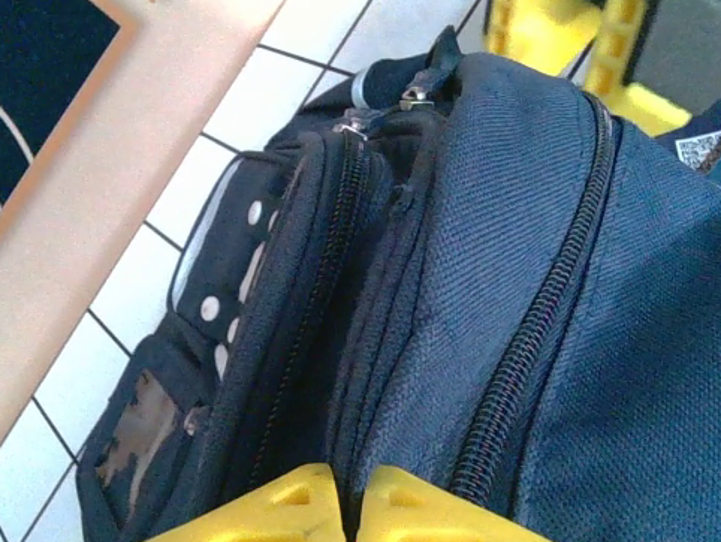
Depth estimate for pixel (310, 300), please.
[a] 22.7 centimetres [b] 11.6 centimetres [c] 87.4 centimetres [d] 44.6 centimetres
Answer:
[b] 11.6 centimetres
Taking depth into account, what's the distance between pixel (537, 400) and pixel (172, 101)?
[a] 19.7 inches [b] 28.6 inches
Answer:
[a] 19.7 inches
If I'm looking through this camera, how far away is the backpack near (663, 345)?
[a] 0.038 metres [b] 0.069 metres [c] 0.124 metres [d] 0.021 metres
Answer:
[c] 0.124 metres
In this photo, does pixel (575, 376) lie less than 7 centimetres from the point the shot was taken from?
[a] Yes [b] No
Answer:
[b] No
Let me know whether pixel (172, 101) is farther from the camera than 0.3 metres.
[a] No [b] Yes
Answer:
[b] Yes
